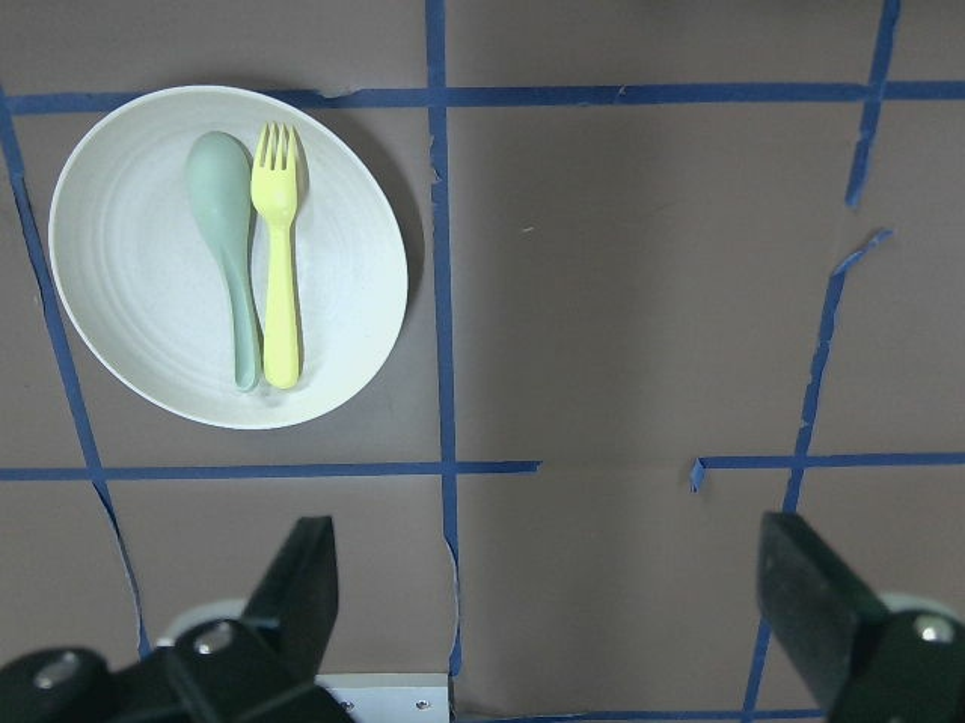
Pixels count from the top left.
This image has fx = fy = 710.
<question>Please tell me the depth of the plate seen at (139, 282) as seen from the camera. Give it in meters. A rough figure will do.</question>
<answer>0.42</answer>
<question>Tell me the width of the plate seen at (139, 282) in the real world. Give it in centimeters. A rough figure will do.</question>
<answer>20</answer>
